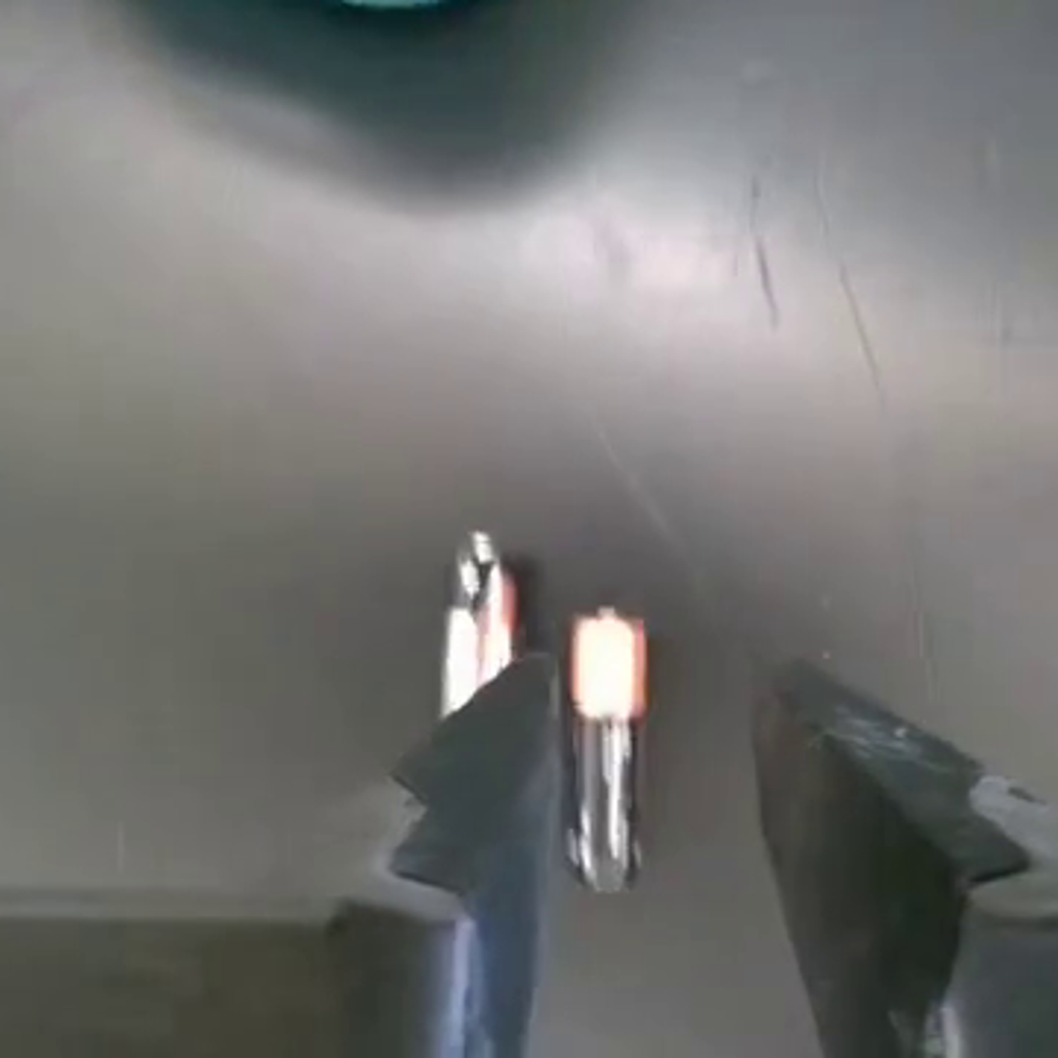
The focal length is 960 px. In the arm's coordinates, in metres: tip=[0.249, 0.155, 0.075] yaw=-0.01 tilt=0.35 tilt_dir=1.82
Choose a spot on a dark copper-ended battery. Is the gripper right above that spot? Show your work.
Dark copper-ended battery: pixel (609, 736)
Going straight down, the gripper lands at: (642, 619)
Error right in the picture ≈ -0.006 m
Error up in the picture ≈ -0.022 m
Picture right, in the arm's axes = (cos(yaw), sin(yaw)) = (cos(-0.01), sin(-0.01)) = (1.000, -0.010)
Picture up, in the arm's axes = (-sin(yaw), cos(yaw)) = (0.010, 1.000)
Move = error right × picture right + error up × picture up = -0.006 × (1.000, -0.010) + (-0.022) × (0.010, 1.000) = (-0.006, -0.022) m
Target = tip + move = (0.249, 0.155) + (-0.006, -0.022) = (0.243, 0.133) m
Length of the move = √((-0.006)² + (-0.022)²) = 0.023 m
Lined up (within 0.02 m)? 0.023 ≥ 0.02, so no
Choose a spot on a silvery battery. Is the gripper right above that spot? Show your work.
Silvery battery: pixel (477, 624)
Going straight down, the gripper lands at: (642, 619)
Error right in the picture ≈ -0.032 m
Error up in the picture ≈ 0.000 m
Picture right, in the arm's axes = (cos(yaw), sin(yaw)) = (cos(-0.01), sin(-0.01)) = (1.000, -0.010)
Picture up, in the arm's axes = (-sin(yaw), cos(yaw)) = (0.010, 1.000)
Move = error right × picture right + error up × picture up = -0.032 × (1.000, -0.010) + 0.000 × (0.010, 1.000) = (-0.032, 0.000) m
Target = tip + move = (0.249, 0.155) + (-0.032, 0.000) = (0.217, 0.155) m
Length of the move = √((-0.032)² + 0.000²) = 0.032 m
Lined up (within 0.02 m)? 0.032 ≥ 0.02, so no
